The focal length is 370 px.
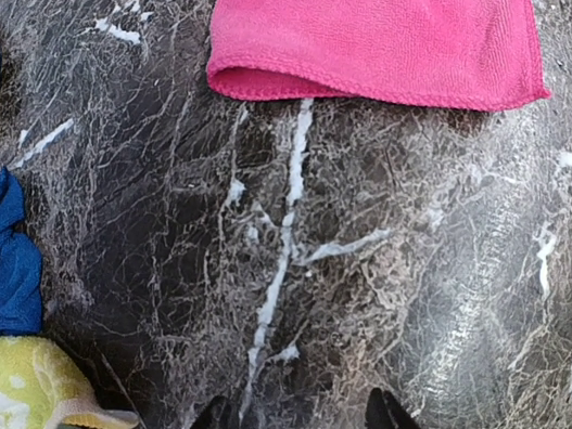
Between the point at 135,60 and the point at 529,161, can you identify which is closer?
the point at 529,161

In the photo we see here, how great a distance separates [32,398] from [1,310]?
1.92 inches

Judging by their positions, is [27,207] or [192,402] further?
[27,207]

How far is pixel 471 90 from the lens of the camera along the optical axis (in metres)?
0.127

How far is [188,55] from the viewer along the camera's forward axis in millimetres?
162

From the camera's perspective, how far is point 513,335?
0.434 ft

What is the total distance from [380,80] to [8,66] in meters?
0.230

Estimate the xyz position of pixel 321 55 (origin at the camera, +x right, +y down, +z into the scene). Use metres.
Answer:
(0.014, -0.063, 0.139)

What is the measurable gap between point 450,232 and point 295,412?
10.0 cm

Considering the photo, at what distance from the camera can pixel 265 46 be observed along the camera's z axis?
0.447 ft

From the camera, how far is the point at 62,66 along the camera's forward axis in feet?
0.575

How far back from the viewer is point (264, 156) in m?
0.153

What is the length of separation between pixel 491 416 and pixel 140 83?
0.226 metres

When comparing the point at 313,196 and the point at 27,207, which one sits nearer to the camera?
the point at 313,196

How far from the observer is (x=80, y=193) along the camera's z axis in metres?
0.167

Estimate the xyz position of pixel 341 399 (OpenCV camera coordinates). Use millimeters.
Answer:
(23, 78, 143)

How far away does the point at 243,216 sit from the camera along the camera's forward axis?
153mm

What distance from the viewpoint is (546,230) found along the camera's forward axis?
13.2 cm

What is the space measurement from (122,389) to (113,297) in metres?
0.047

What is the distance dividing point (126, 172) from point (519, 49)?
0.184m

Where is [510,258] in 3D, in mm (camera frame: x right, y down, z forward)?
(93, 18, 135)
